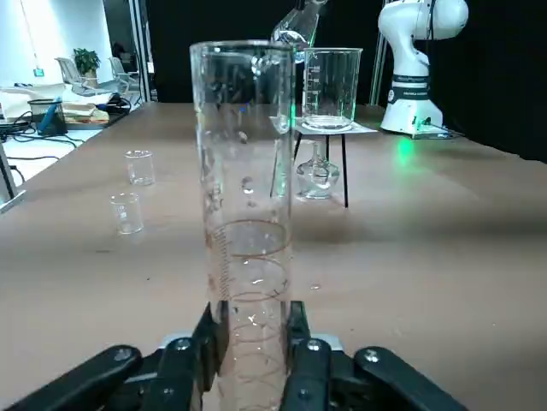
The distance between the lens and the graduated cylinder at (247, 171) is 10.8 centimeters.
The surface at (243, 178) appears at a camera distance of 10.9 centimeters.
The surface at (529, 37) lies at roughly 86.3 centimeters from the camera.
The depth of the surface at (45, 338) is 29.9 centimeters.
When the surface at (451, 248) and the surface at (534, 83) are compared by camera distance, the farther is the surface at (534, 83).
